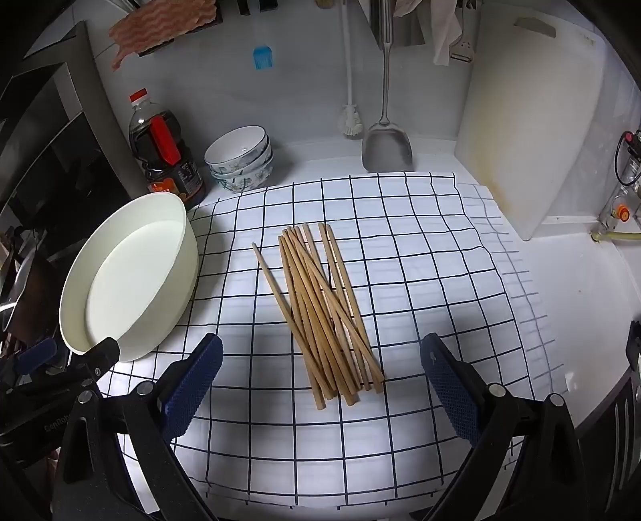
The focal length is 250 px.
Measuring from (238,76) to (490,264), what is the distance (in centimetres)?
50.9

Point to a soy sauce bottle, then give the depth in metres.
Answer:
(166,152), 0.319 metres

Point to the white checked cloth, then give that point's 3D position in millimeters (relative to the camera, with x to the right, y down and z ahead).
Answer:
(420,249), at (136, -33, 320)

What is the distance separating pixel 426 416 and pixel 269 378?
170mm

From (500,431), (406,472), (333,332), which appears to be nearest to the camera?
(500,431)

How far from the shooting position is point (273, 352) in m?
0.26

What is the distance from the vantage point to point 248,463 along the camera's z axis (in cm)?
18.6

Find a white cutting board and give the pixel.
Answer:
(528,120)

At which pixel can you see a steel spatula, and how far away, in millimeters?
(387, 140), 368 millimeters

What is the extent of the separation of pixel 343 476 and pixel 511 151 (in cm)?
51.3

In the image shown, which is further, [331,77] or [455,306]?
[331,77]

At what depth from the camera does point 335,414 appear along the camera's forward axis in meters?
0.22

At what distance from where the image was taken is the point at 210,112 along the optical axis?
36.0 cm

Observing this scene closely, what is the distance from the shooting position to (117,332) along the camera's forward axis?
10.06 inches

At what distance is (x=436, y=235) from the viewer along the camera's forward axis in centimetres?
33.1

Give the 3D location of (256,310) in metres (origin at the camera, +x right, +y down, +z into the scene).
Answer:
(-0.080, 0.045, 0.291)

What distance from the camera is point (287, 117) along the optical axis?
15.70 inches

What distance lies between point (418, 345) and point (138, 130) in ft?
1.71

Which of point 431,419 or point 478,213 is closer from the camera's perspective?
point 431,419

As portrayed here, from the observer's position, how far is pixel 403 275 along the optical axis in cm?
30.2

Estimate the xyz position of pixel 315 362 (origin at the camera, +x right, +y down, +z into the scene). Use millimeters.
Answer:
(-6, 93, 247)
